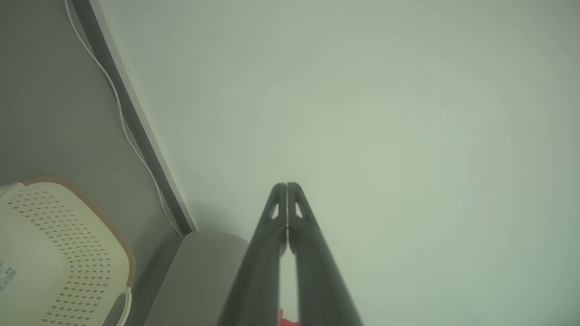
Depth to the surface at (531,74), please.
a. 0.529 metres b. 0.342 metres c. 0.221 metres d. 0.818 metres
a
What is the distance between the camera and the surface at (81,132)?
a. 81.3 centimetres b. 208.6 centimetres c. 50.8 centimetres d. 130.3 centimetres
c
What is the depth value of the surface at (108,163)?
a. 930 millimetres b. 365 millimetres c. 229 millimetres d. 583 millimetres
d
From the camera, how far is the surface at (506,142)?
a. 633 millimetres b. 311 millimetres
a
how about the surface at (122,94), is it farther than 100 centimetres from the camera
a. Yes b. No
b
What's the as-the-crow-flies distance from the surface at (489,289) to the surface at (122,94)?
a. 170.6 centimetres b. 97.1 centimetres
a
